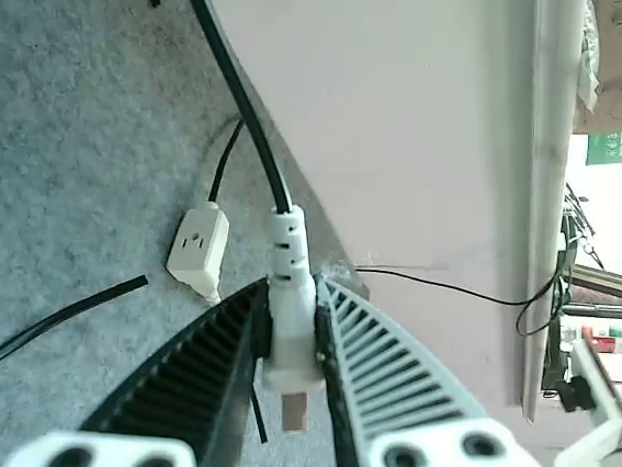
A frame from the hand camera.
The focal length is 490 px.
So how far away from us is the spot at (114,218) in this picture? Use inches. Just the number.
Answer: 11
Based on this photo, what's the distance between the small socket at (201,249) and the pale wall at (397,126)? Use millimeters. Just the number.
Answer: 247
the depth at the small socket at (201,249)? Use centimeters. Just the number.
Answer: 31
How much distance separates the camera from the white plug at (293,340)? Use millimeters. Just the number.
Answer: 120
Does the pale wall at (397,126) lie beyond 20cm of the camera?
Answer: yep
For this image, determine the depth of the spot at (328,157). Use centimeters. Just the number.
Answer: 52
